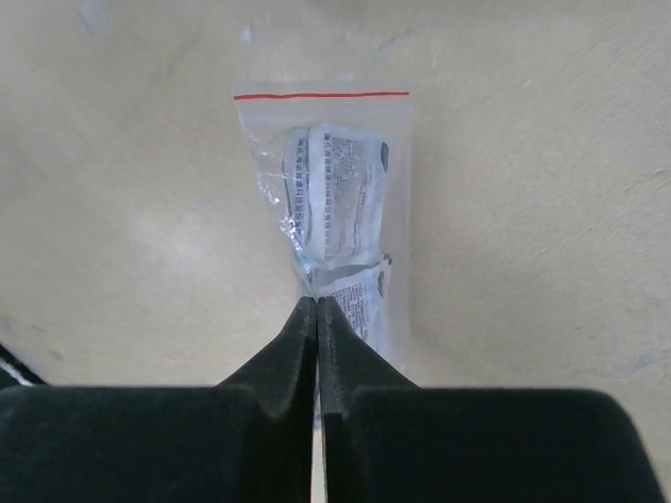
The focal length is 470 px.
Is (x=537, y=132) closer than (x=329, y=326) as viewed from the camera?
No

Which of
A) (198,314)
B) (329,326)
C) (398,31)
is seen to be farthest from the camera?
(198,314)

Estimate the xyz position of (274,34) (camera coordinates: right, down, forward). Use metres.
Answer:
(-0.030, -0.108, 0.230)

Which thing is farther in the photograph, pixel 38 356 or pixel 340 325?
pixel 38 356

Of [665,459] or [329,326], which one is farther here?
[665,459]

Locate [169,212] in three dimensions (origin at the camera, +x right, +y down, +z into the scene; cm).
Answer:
(-8.9, -2.1, 24.6)

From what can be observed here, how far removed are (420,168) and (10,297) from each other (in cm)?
24.2

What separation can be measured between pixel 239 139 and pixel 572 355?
0.670ft

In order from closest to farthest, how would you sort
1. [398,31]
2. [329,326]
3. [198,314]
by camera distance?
[329,326] → [398,31] → [198,314]

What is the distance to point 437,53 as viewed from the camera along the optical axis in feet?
0.740

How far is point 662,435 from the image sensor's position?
241 mm

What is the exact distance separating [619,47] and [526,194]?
78 mm

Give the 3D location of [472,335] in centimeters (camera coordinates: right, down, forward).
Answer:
(7.1, 4.4, 24.2)

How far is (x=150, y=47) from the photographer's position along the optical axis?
0.772 ft

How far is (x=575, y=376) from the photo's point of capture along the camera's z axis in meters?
0.241

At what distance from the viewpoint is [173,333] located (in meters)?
0.254

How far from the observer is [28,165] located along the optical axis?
249mm

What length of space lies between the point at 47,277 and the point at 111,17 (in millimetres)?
145

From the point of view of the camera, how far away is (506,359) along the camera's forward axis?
242 mm

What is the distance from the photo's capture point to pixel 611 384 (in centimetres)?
24.0

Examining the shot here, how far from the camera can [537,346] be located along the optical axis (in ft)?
0.788

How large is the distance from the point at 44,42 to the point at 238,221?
0.140 m
